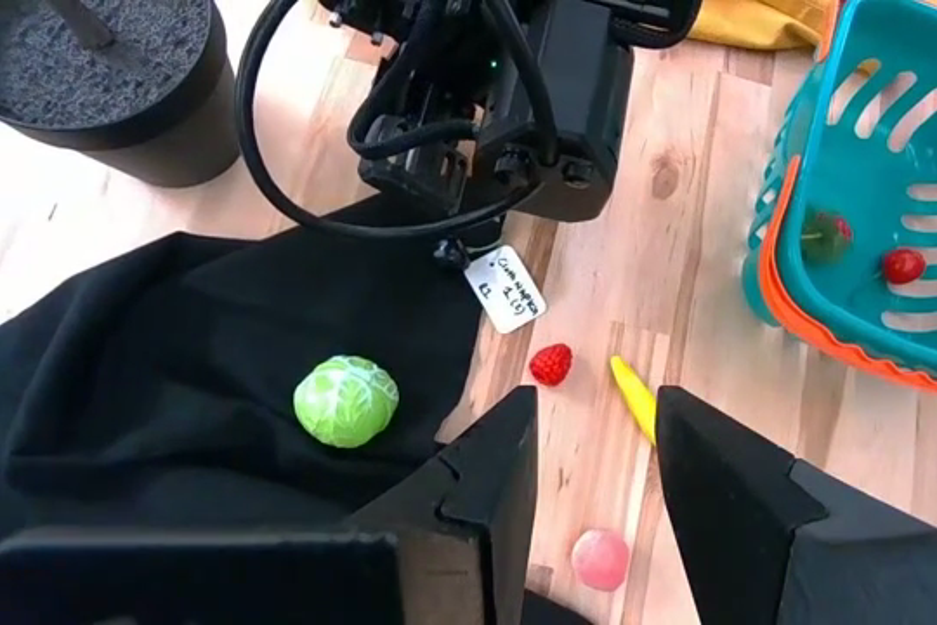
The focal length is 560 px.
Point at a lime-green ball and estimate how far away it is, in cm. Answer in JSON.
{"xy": [346, 401], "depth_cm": 28.9}
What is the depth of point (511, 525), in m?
0.072
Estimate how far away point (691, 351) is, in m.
0.368
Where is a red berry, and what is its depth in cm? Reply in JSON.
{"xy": [550, 361], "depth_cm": 33.7}
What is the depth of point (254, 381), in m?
0.316
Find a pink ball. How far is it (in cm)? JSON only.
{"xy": [601, 559], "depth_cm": 31.5}
